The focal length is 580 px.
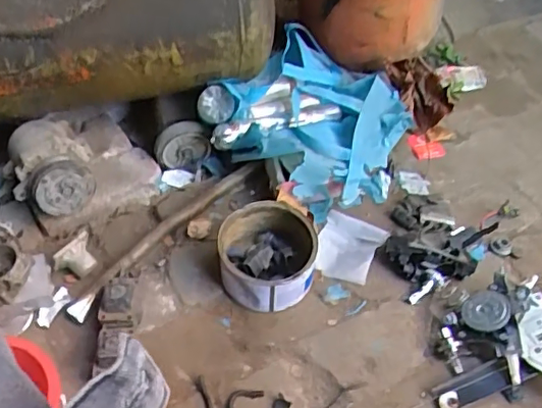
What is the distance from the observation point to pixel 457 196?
108.4 centimetres

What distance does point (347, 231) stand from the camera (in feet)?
3.325

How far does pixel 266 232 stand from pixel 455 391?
379 millimetres

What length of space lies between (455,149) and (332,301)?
0.459 metres

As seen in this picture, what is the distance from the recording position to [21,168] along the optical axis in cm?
95.1

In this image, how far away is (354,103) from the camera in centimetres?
114.2

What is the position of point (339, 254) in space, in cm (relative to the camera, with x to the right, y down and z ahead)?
(11.7, 8.6, 98.4)

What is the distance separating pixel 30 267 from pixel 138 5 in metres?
0.470

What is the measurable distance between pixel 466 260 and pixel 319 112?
0.427 m

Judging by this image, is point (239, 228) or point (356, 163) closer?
point (239, 228)

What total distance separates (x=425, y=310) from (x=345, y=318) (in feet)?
0.421

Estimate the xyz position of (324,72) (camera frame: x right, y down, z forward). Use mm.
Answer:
(111, -271, 1195)

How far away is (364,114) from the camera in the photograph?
113.3 centimetres

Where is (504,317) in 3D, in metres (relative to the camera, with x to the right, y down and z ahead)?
(0.346, 0.168, 0.853)

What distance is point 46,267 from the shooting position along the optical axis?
3.041 feet

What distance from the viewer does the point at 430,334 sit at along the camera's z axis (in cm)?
89.9

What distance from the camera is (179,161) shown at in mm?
1117

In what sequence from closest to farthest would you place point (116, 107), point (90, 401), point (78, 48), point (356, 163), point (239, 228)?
point (90, 401) < point (78, 48) < point (239, 228) < point (356, 163) < point (116, 107)

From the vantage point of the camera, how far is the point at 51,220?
100.0cm

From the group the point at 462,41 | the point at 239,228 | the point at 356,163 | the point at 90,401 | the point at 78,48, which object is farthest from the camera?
the point at 462,41

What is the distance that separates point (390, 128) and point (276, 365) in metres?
0.523

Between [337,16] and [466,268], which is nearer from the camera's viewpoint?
[466,268]

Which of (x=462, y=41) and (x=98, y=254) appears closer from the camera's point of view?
(x=98, y=254)
